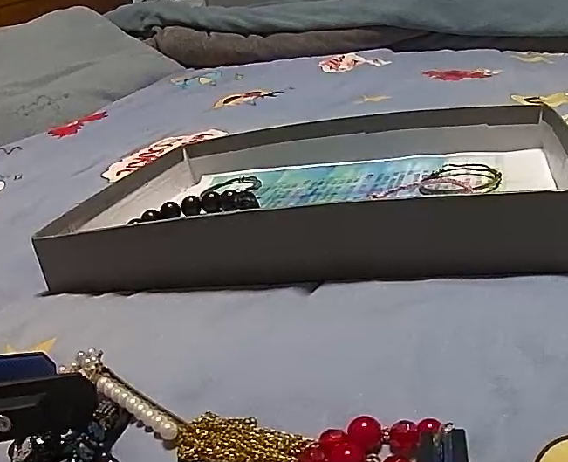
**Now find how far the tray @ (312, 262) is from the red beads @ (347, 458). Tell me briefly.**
They're about 11.1 cm apart.

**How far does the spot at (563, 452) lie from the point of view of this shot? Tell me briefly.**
Approximately 11.5 cm.

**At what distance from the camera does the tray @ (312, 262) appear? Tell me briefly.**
Approximately 23.0 cm.

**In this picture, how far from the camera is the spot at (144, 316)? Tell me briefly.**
Roughly 23.9 cm from the viewpoint.

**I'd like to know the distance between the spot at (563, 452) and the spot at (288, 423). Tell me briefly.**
approx 7.8 cm

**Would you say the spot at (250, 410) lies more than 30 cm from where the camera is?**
no

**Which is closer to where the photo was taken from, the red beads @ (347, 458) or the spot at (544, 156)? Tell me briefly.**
The red beads @ (347, 458) is nearer.

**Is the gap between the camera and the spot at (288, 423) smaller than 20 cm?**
yes

